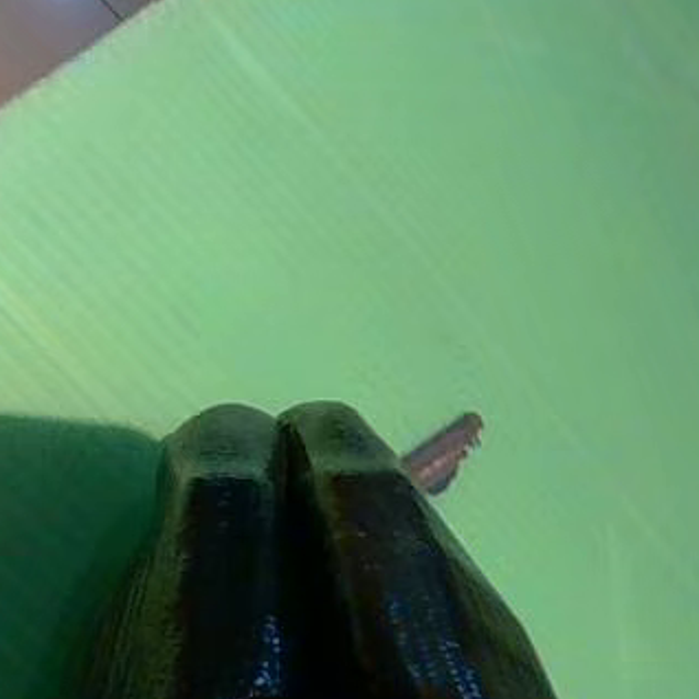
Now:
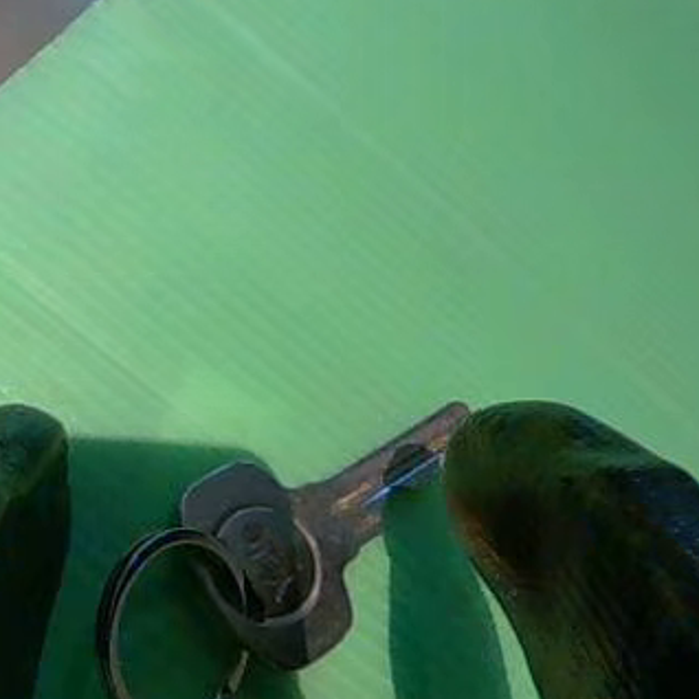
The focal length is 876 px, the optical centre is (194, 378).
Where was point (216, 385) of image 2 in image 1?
hidden
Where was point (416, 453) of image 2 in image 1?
moved
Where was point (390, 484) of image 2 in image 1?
moved
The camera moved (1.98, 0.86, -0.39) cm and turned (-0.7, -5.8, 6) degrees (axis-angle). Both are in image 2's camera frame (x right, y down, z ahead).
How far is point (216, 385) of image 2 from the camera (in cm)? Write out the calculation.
Match in image 1: hidden, so can't triangulate
Depth by eye ≈ 11.5 cm
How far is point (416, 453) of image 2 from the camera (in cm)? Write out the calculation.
Match in image 1: it moved, so can't triangulate
Depth by eye ≈ 11.7 cm
